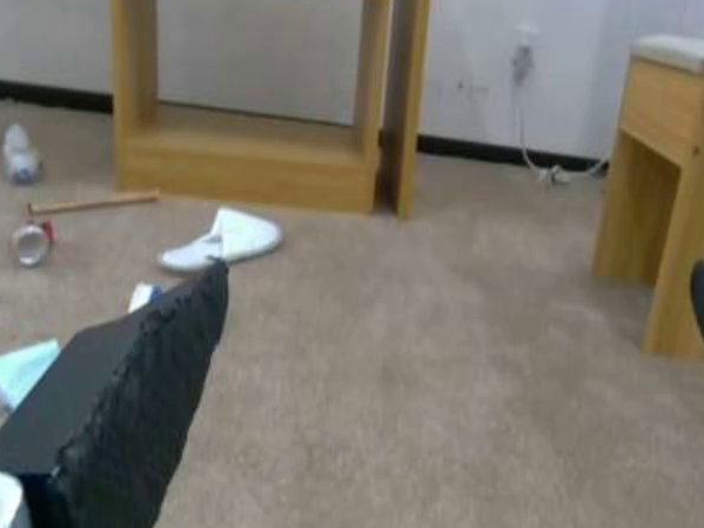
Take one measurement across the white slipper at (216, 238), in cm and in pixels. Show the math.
Actual size ≈ 21.7 cm
Endpoints: (159, 255), (271, 222)
Apparent size = √((271 − 159)² + (255 − 222)²) = 117 px
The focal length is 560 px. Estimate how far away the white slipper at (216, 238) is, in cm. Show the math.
Depth = focal length × actual size ÷ apparent size = 560 × 21.7 ÷ 117 = 103.9 cm
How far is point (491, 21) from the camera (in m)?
1.935
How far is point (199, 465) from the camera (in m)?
0.619
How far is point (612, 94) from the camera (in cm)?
208.7
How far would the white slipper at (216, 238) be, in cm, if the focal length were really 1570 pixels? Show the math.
Depth = focal length × actual size ÷ apparent size = 1570 × 21.7 ÷ 117 = 291.2 cm
